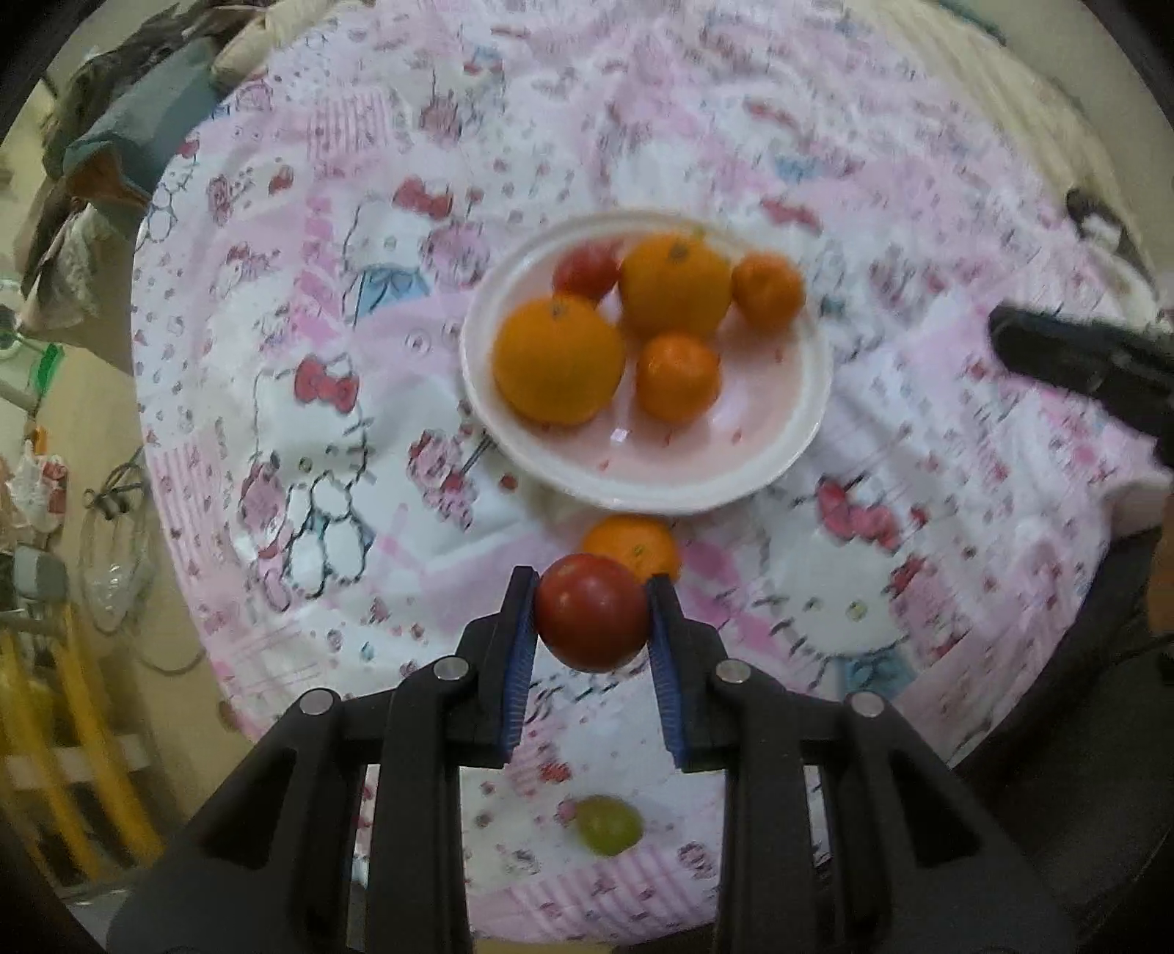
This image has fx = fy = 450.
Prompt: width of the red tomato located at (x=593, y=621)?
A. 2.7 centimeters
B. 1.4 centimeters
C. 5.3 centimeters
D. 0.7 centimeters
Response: A.

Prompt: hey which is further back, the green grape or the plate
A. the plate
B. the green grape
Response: A.

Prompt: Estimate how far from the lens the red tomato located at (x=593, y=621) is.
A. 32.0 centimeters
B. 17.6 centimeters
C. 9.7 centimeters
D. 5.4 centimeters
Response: C.

